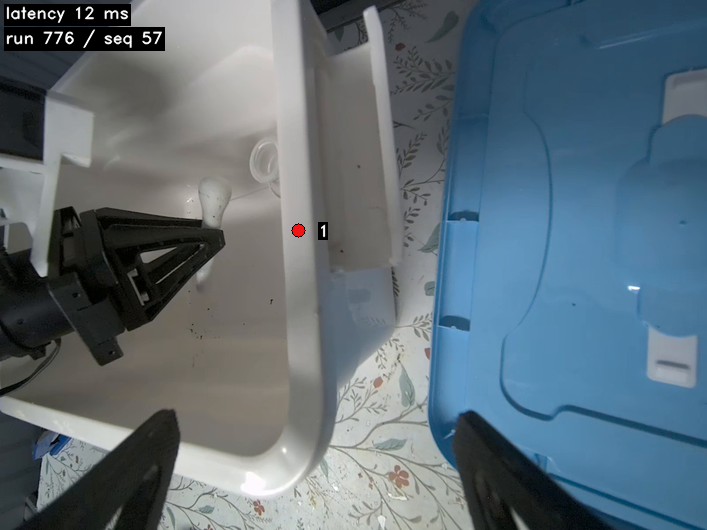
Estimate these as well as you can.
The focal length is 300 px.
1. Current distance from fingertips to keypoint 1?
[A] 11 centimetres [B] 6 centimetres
B
